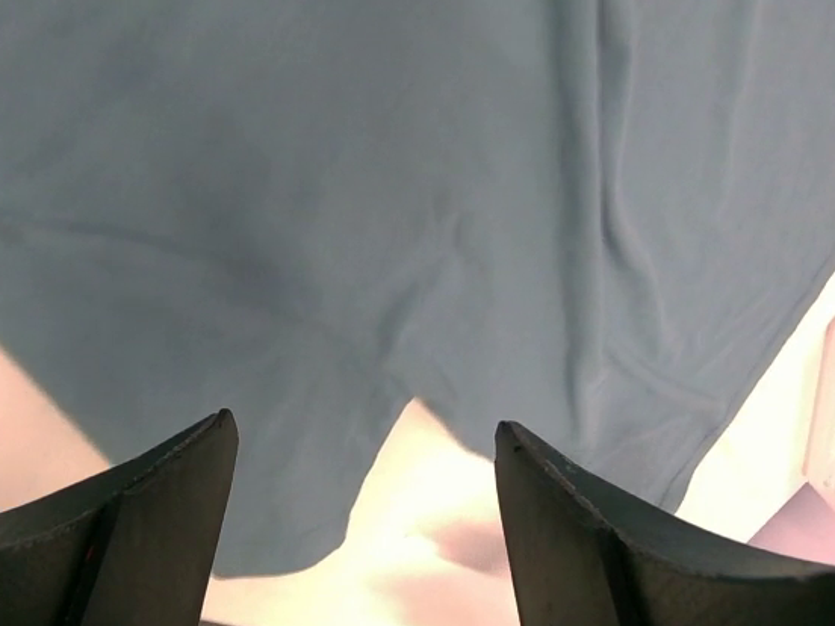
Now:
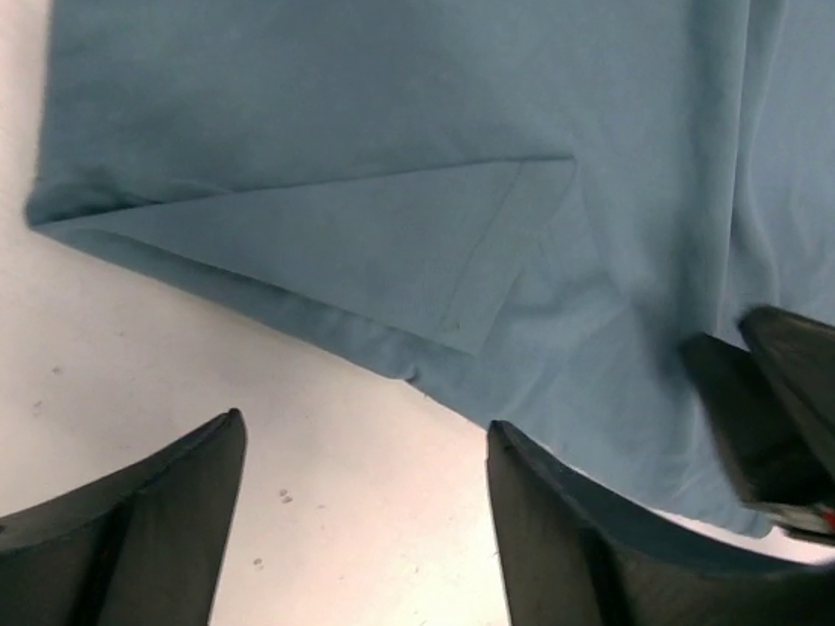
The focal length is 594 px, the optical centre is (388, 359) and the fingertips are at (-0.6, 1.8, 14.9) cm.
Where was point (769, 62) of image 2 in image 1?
[622, 108]
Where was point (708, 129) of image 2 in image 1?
[575, 160]
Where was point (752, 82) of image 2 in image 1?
[609, 127]
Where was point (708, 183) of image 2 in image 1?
[577, 207]
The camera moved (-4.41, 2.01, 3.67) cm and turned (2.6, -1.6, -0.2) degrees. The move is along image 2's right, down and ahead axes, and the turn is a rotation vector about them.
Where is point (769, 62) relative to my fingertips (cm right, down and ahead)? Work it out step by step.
Match in image 1: (622, 108)
Lens distortion: small
Without the rotation = (622, 108) rotated by (-2.6, 1.6, 0.2) degrees = (638, 137)
Parallax in x = 638 - 769 = -131 px
Pixels from centre = 638 - 388 = 250 px
Depth = (focal length * move right - pixels from centre * move ahead) / parallax = (594 * (-4.41) - 250 * 3.67) / (-131) = (-2619.54 - 917.5) / (-131) = -3537.04 / (-131) = 27.0 cm
Right of the camera: about 17.6 cm
Down from the camera: about -13.7 cm
Offset = (right, down, depth) - fingertips = (17.6, -13.7, 27.0) - (-0.6, 1.8, 14.9) = (18.2, -15.5, 12.1) cm
Between the fingers? no
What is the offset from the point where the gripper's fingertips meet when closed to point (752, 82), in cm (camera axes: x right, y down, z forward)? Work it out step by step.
Match in image 1: (609, 127)
Lens distortion: small
Without the rotation = (609, 127) rotated by (-2.6, 1.6, 0.2) degrees = (625, 156)
Parallax in x = 625 - 752 = -127 px
Pixels from centre = 625 - 388 = 237 px
Depth = (focal length * move right - pixels from centre * move ahead) / parallax = (594 * (-4.41) - 237 * 3.67) / (-127) = (-2619.54 - 869.79) / (-127) = -3489.33 / (-127) = 27.5 cm
Right of the camera: about 17.1 cm
Down from the camera: about -13.0 cm
Offset = (right, down, depth) - fingertips = (17.1, -13.0, 27.5) - (-0.6, 1.8, 14.9) = (17.7, -14.8, 12.6) cm
Between the fingers? no
